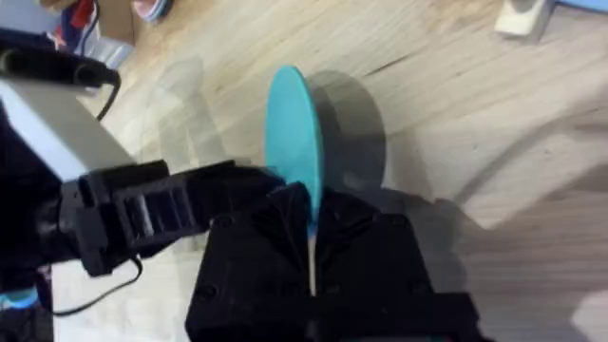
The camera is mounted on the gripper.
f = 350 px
Question: farther from camera: pixel 408,166 than pixel 562,241? (yes/no)
Answer: yes

Question: I'm trying to tell which is farther from the camera, pixel 487,95 or pixel 145,264.
Answer: pixel 145,264

Question: Estimate the distance from the camera to pixel 541,176. (Unit: m) Number only.
Answer: 0.157

Question: how far apart pixel 145,264 and pixel 277,321
(Unit: m) Number only.
Answer: 0.380

Question: Which is farther away in this picture, pixel 384,155 or pixel 277,321?
Answer: pixel 384,155

Question: If you stretched a string from pixel 487,95 straight to pixel 562,241, how long would it be, in m? Number only.
Answer: 0.075

Question: For the log: distance between pixel 408,166 and pixel 541,176, in m? Number only.
Answer: 0.064

